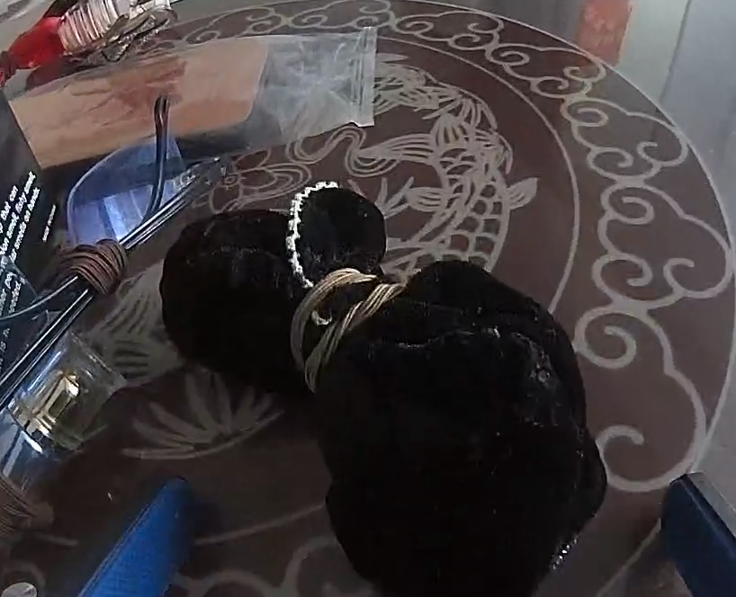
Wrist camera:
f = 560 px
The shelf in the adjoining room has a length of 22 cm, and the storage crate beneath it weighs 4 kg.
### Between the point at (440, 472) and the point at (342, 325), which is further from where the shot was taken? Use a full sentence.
Between the point at (342, 325) and the point at (440, 472), the more distant from the lens is the point at (342, 325).

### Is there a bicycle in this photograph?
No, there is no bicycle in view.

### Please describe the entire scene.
A soft black item bound with a brown cord and trimmed with a pale beaded strip rests on a dark, round surface decorated with light swirls and a scaly creature. To the left are a pair of glasses, a clear container with a gold-coloured part, a clear plastic packet and a dark item bearing white text. Two blue gripper jaws are visible at the lower edges of the image.

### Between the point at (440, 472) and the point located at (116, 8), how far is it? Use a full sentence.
The point located at (116, 8) and the point at (440, 472) sit about 11.2 inches from each other.

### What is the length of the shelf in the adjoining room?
22 cm

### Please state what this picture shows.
The picture shows a black, velvety item tied with a brown cord, lying on a round, patterned table among various other objects.

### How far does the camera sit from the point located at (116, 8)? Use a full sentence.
In this image, the depth of the point located at (116, 8) is roughly 9.7 inches.

